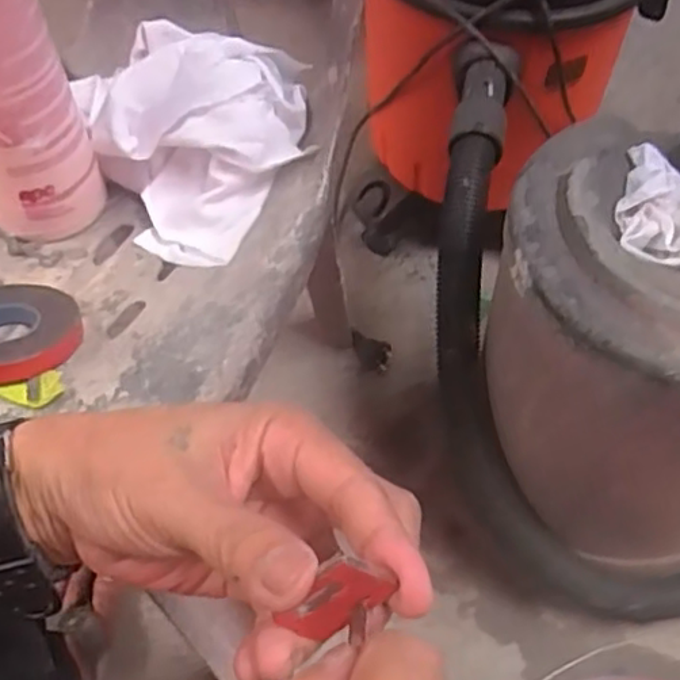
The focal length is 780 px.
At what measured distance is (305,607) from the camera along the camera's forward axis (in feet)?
0.76

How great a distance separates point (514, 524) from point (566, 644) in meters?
0.17

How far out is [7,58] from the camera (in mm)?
456

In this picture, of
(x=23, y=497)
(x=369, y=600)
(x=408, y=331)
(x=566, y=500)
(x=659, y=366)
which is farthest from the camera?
(x=408, y=331)

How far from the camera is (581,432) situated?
593 millimetres

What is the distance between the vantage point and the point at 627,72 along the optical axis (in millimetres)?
1259

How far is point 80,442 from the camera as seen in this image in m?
0.28

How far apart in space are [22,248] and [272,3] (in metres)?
1.01

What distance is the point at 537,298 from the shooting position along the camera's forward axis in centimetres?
54.3

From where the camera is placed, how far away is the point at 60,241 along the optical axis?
0.56 m

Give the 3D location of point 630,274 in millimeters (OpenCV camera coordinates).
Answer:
(200, -45, 522)

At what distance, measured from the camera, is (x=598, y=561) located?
70.3cm

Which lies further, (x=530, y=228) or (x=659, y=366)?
(x=530, y=228)

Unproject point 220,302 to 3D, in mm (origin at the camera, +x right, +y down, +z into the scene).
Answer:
(-73, -22, 492)

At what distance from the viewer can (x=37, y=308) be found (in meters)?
0.50

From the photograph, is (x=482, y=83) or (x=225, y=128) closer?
(x=225, y=128)

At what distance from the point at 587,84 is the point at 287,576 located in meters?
0.76

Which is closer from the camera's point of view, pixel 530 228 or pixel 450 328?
pixel 530 228

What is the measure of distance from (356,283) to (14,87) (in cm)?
60.2

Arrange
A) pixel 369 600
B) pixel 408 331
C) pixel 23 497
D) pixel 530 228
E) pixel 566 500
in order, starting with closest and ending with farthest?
pixel 369 600, pixel 23 497, pixel 530 228, pixel 566 500, pixel 408 331

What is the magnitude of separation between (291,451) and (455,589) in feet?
1.85

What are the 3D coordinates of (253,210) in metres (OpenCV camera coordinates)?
(-0.058, -0.088, 0.550)

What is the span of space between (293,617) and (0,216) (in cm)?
41.1
